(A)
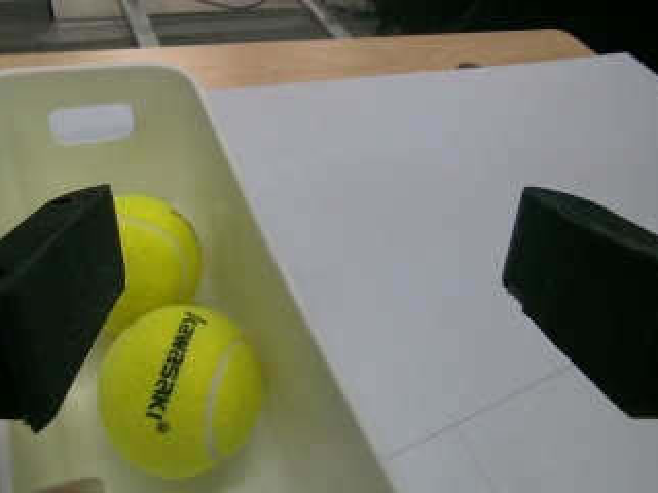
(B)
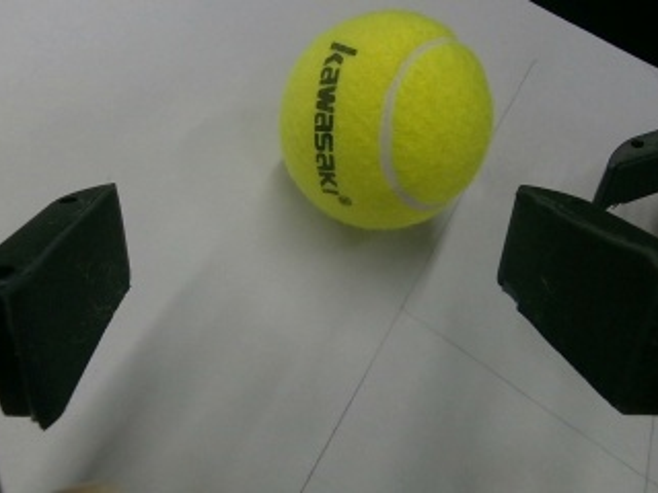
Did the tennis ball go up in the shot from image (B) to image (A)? No.
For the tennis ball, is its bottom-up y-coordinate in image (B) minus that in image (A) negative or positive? Positive.
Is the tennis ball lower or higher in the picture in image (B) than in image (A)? Higher.
